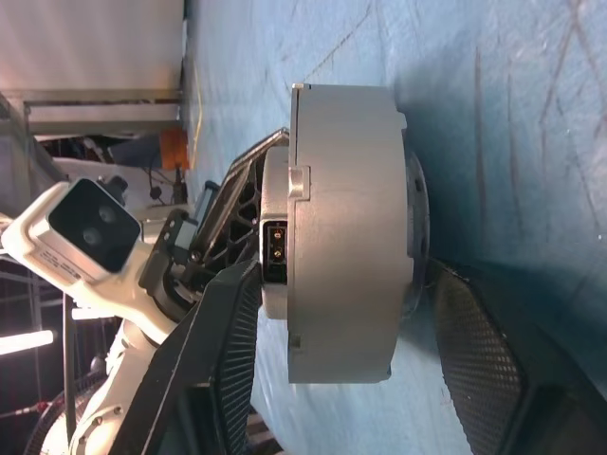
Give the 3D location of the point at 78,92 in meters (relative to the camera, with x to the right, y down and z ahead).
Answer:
(-0.519, -0.319, 0.872)

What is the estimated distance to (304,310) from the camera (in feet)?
0.28

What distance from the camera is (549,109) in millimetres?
79

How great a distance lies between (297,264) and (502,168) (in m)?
0.06

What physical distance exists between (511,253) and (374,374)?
4.7cm

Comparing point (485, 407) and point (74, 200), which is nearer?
point (485, 407)

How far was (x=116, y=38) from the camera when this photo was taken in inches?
30.86

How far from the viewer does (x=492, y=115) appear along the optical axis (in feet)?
0.30

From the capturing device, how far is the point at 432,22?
107mm

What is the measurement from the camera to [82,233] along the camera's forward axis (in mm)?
173

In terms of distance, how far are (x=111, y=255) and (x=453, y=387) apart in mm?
157

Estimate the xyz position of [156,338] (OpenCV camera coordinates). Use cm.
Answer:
(-7.8, 6.0, 20.3)

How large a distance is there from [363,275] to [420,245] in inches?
0.91

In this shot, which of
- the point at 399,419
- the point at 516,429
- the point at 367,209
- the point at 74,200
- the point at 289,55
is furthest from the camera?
the point at 289,55

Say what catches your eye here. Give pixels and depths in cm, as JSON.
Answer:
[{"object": "housing", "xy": [346, 227], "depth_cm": 8.3}]

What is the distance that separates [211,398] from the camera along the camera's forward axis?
0.202ft

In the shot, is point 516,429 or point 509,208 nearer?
point 516,429

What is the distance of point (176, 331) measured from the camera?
0.07 m
